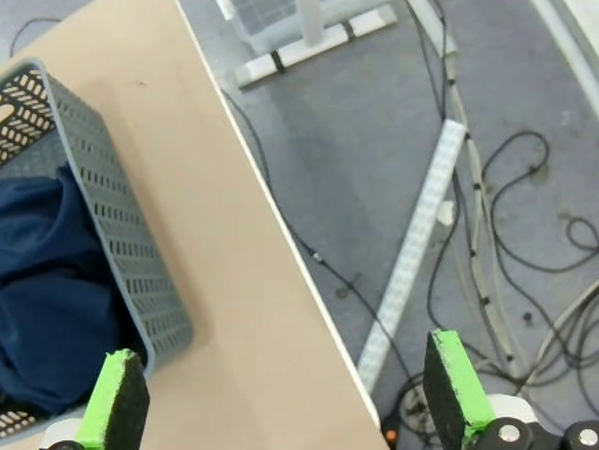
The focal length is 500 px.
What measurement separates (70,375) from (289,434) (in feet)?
0.732

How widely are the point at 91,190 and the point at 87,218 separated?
0.024 m

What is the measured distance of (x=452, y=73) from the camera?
135.1 centimetres

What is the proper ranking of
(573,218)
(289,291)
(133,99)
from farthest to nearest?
1. (573,218)
2. (133,99)
3. (289,291)

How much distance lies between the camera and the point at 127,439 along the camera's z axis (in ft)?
0.374

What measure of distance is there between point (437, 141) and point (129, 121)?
1018mm

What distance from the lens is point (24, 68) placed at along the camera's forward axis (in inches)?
15.44

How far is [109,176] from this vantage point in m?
0.444

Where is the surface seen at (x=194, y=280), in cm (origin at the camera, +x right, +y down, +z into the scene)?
(-10.4, 5.4, 48.4)

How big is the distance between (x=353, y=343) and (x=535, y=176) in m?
0.689

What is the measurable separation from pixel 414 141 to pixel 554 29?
0.584 m

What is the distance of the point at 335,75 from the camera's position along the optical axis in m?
1.396

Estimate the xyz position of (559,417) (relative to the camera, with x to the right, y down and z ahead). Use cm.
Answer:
(74.7, 55.3, 123.3)

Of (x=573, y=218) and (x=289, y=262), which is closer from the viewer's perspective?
(x=289, y=262)

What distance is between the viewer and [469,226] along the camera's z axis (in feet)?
4.306

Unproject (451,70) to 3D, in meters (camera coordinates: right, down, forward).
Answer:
(0.435, -0.443, 1.352)

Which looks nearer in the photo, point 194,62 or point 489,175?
point 194,62

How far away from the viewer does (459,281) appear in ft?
4.284

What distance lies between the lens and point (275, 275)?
0.475 metres

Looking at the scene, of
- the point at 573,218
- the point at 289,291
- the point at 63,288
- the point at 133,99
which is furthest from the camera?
the point at 573,218

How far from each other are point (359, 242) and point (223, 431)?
929mm

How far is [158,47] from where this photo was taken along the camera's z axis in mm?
511

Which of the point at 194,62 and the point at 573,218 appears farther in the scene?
the point at 573,218
